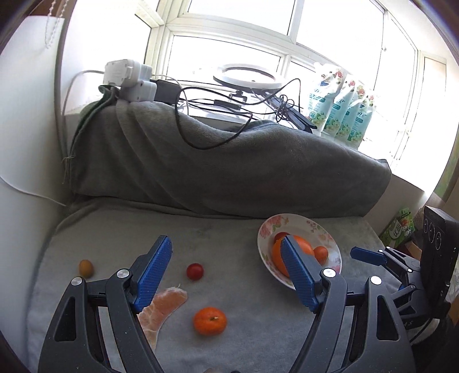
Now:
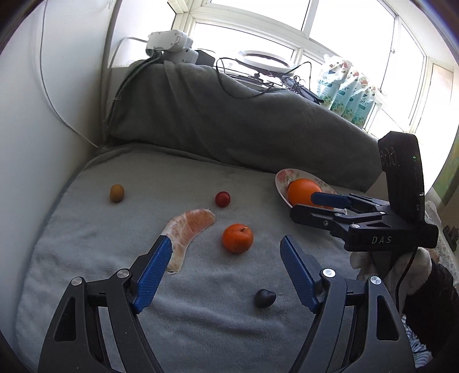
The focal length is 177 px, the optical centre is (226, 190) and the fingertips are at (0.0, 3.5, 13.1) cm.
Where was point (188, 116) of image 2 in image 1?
[151, 168]
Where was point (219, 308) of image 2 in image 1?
out of view
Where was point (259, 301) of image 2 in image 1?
out of view
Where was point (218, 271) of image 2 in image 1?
[191, 354]
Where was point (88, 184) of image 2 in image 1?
[60, 253]
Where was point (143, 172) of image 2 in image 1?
[111, 237]
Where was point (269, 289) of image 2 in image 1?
[243, 369]
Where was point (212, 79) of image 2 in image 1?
[170, 123]
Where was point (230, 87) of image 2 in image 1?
[193, 133]
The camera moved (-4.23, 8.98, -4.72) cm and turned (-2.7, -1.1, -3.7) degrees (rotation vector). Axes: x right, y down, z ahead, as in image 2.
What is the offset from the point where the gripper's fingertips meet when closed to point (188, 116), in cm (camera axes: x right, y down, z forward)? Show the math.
Match in image 1: (151, 168)
Lens distortion: too large to triangulate
Depth ≈ 31.8 cm
Right of the camera ≈ -7.3 cm
Down from the camera ≈ -14.5 cm
From the fingertips = (right, down, depth) − fingertips = (-7.3, -14.5, 31.8) − (0.0, 3.5, 13.1) = (-7.3, -18.0, 18.7) cm
If I closed now, would that point be between the fingertips? no
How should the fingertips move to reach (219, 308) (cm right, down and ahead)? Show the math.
Match in image 1: out of view, so can't triangulate
Depth ≈ 15.9 cm
Right of the camera ≈ -0.7 cm
Down from the camera ≈ 12.6 cm
From the fingertips = (right, down, depth) − fingertips = (-0.7, 12.6, 15.9) − (0.0, 3.5, 13.1) = (-0.7, 9.1, 2.8) cm
If I closed now, would that point be between the fingertips? no
